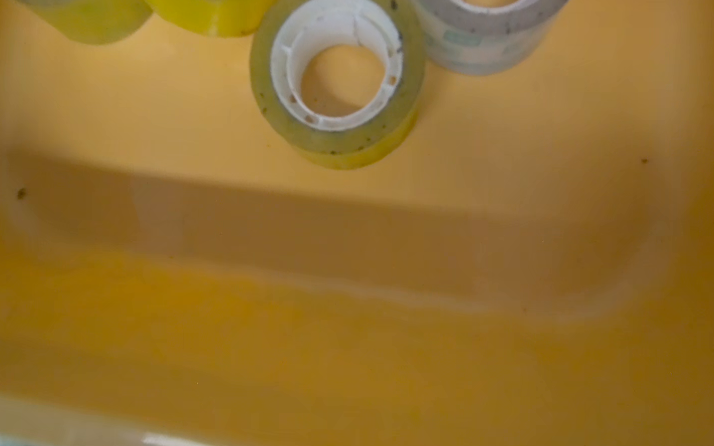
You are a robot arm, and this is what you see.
Which of these is closer to the viewer: the surface at (13, 133) or the surface at (534, 16)?
=> The surface at (534, 16).
Is the surface at (650, 183) more in the foreground than the surface at (123, 203)?
=> Yes.
How far back from the lens is the surface at (448, 204) (centimetres)?
=> 10.4 centimeters.
Less than 20 centimeters from the camera: is that where the surface at (615, 204) is?
=> Yes.
Give me the range from the camera to the surface at (203, 131). Give it in centimetres.
=> 11.7 centimeters.
how far is it the surface at (448, 204) to the surface at (13, 133)
Give it in centimetres.
=> 15.3 centimeters.
Using depth, how far is the surface at (615, 204) from the surface at (123, 203) (centimetres)?
=> 15.8 centimeters.
